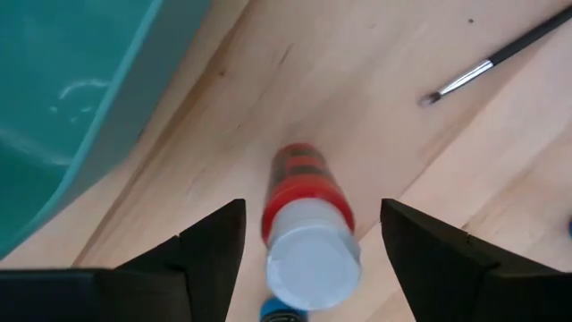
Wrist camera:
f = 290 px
| the red paint bottle seen at (x=307, y=234) distance to camera | 0.078 m |
| further back: the surface at (x=391, y=46) or the surface at (x=498, y=230) | the surface at (x=498, y=230) |
| less depth (the surface at (x=488, y=134) vs the surface at (x=214, y=260)) | the surface at (x=214, y=260) |
| sensor-to-surface at (x=416, y=145) distance | 0.170 m |
| camera range to the surface at (x=26, y=55) | 0.153 m |
| distance from camera to the surface at (x=423, y=82) | 0.161 m |
| Euclidean distance the surface at (x=416, y=145) to the red paint bottle seen at (x=307, y=234) | 0.120 m |
